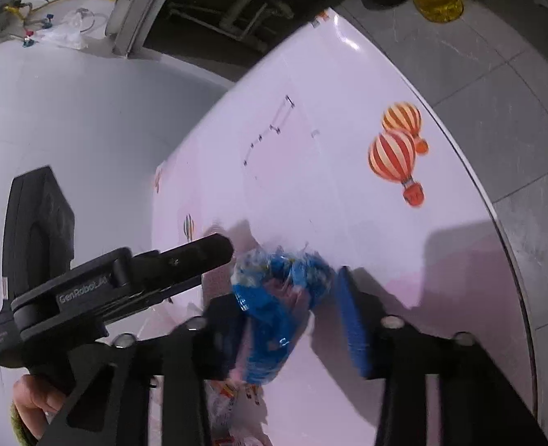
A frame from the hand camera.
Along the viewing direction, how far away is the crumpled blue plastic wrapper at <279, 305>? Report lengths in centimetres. 10.0
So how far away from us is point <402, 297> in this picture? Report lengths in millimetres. 106
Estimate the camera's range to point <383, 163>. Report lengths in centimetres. 12.4
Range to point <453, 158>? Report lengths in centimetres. 9.3
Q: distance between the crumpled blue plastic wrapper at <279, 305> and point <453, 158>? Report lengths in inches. 4.0
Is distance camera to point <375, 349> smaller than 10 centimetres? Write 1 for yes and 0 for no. 1
